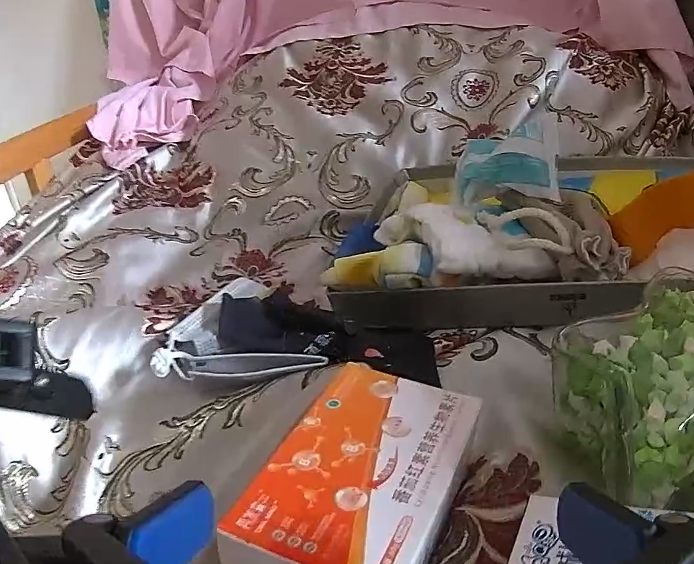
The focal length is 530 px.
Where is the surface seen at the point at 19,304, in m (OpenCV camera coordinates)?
(-0.261, 0.009, 0.370)

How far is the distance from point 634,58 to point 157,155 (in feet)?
2.222

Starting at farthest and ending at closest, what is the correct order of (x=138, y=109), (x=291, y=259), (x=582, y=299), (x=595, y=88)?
1. (x=138, y=109)
2. (x=595, y=88)
3. (x=291, y=259)
4. (x=582, y=299)

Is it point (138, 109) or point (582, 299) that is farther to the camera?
point (138, 109)

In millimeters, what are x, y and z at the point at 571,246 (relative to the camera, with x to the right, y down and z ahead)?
(142, -25, 324)

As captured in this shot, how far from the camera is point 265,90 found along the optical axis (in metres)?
0.737

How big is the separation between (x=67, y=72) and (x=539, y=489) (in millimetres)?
1437

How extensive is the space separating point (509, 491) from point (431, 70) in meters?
0.583

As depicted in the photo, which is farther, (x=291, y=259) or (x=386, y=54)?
(x=386, y=54)

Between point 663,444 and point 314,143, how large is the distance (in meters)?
0.521

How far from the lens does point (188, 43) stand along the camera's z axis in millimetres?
996

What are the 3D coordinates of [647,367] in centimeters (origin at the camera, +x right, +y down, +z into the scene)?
(13.9, 3.7, 21.9)

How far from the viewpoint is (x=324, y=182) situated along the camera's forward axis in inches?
23.07

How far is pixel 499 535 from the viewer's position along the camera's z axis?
214 millimetres

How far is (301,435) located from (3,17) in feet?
5.095

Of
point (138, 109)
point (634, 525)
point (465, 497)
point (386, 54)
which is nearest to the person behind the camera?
point (634, 525)

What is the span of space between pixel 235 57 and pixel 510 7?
52.3cm

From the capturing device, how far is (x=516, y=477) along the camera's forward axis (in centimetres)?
24.2

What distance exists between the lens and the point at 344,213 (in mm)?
545

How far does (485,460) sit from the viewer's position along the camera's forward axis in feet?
0.840

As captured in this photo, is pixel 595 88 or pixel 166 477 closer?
pixel 166 477

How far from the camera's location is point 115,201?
1.884 feet

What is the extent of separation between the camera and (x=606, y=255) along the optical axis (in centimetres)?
31.2
